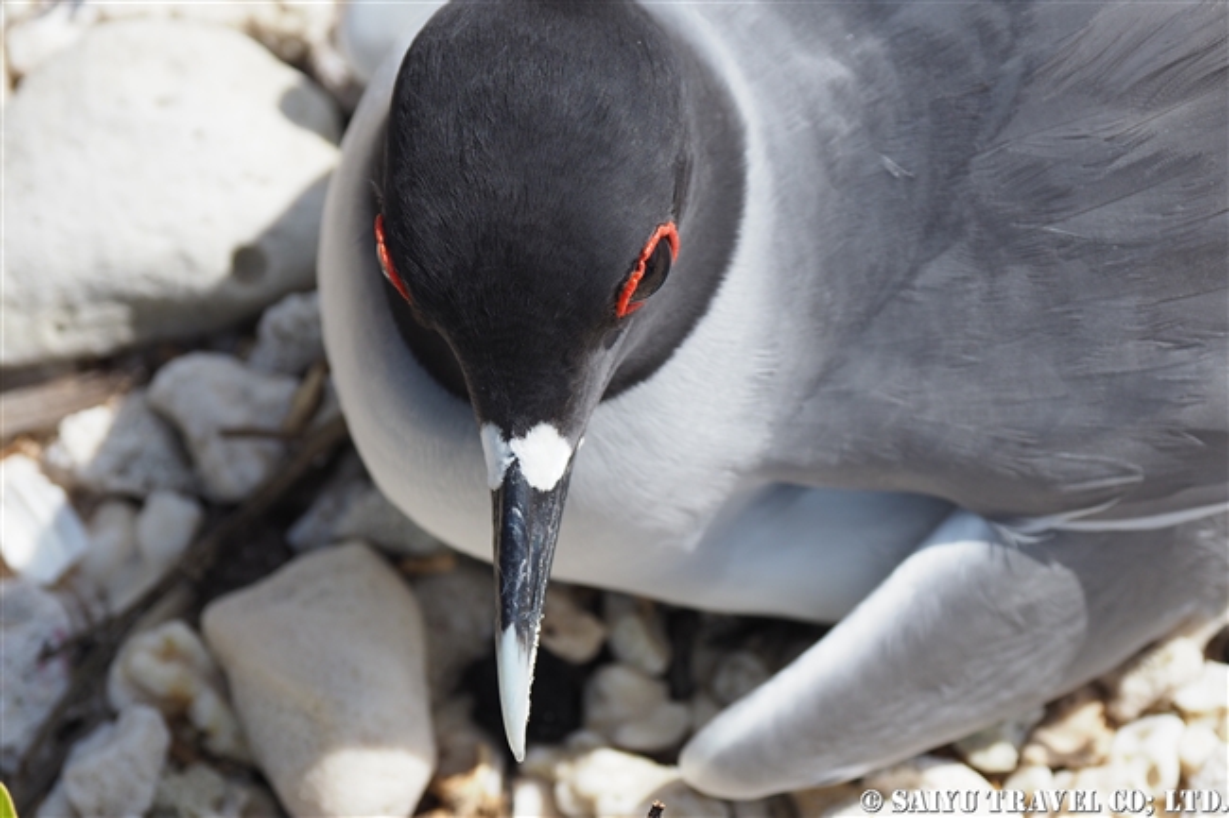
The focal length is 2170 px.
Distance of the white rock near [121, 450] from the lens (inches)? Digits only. 14.6
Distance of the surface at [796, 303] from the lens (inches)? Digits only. 11.8
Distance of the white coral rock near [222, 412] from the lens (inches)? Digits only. 14.5
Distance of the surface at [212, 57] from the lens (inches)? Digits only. 15.4
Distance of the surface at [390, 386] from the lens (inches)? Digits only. 12.0
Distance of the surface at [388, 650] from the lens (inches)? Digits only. 13.3
